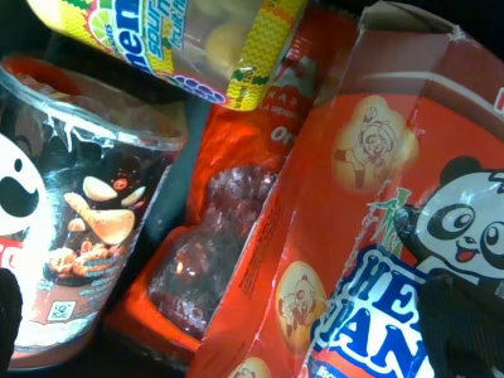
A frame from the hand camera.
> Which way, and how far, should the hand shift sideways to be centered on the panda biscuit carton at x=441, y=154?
right by 5.5 cm
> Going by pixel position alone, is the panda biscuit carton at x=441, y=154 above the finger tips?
yes
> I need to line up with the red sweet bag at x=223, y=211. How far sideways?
right by 0.2 cm
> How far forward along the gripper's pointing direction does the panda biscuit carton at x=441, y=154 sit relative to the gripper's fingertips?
1.9 cm
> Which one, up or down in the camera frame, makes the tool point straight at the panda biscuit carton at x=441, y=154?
up
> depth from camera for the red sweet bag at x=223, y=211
15.6 cm
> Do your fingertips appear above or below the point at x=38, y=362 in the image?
above
